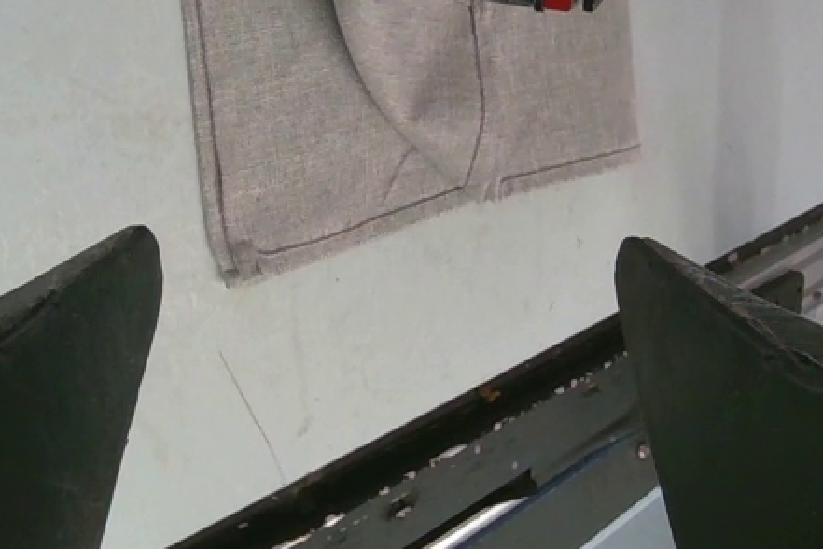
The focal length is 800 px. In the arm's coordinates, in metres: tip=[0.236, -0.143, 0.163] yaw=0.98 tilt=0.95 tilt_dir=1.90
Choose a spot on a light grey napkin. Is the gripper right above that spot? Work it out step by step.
Light grey napkin: pixel (400, 103)
Where the gripper would land: (81, 149)
Error right in the picture ≈ 0.139 m
Error up in the picture ≈ 0.005 m
Picture right, in the arm's axes = (cos(yaw), sin(yaw)) = (cos(0.98), sin(0.98)) = (0.557, 0.830)
Picture up, in the arm's axes = (-sin(yaw), cos(yaw)) = (-0.830, 0.557)
Move = error right · picture right + error up · picture up = 0.139 · (0.557, 0.830) + 0.005 · (-0.830, 0.557) = (0.073, 0.118) m
Target = tip + move = (0.236, -0.143) + (0.073, 0.118) = (0.309, -0.025) m
Distance to move = √(0.073² + 0.118²) = 0.139 m
Lined up (within 0.02 m)? 0.139 ≥ 0.02, so no
